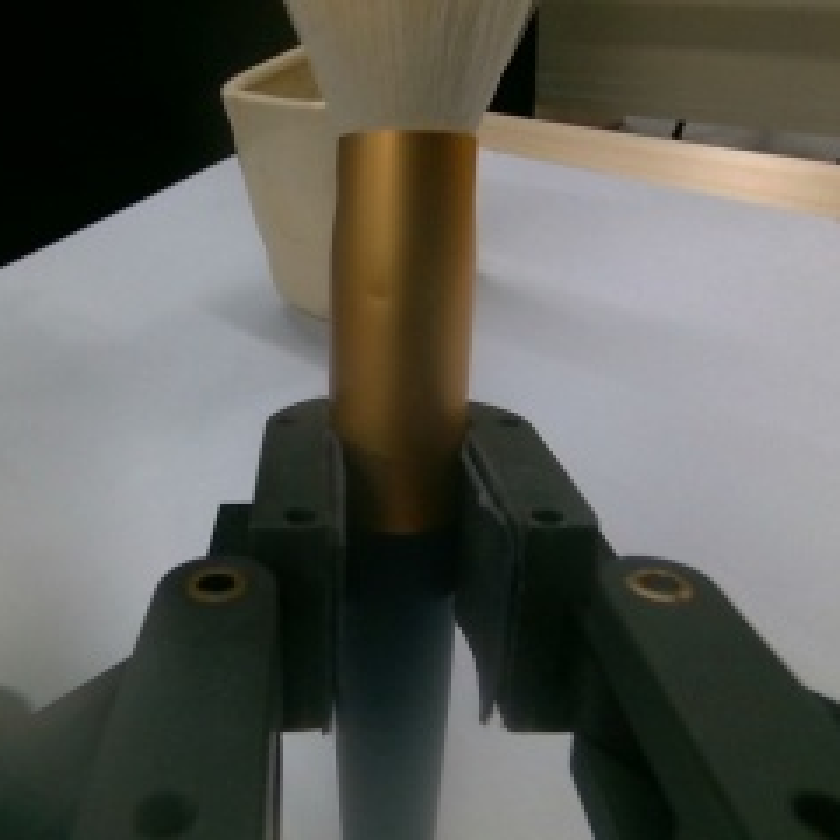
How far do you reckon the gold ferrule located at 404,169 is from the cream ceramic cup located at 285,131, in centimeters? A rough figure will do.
Roughly 24 cm
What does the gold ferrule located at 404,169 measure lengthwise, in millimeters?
Roughly 40 mm
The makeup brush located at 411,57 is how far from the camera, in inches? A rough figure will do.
Roughly 3 in
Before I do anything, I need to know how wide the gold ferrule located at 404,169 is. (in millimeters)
Roughly 14 mm
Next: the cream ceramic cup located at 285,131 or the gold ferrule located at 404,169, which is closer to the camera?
The gold ferrule
